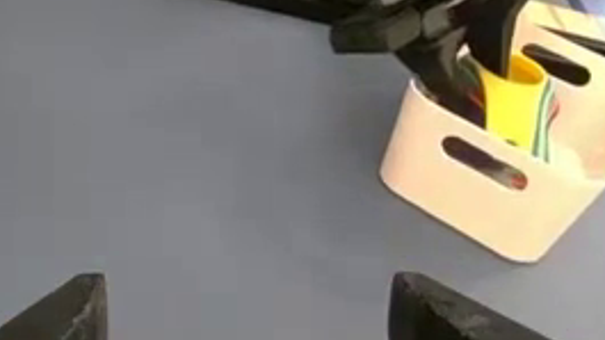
(1) How far are pixel 249,327 and pixel 297,258 from each other?
Options: 3 inches | 4 inches
Solution: 3 inches
(2) Who's farther from the camera here, pixel 97,37 or pixel 297,258?
Options: pixel 97,37 | pixel 297,258
Solution: pixel 97,37
(3) Between pixel 412,1 and pixel 156,51, what's the distance?
Options: 9 inches | 18 inches
Solution: 9 inches
(4) Where along the depth axis is pixel 249,327, counting from the camera?
Options: 29 inches | 16 inches | 54 inches
Solution: 16 inches
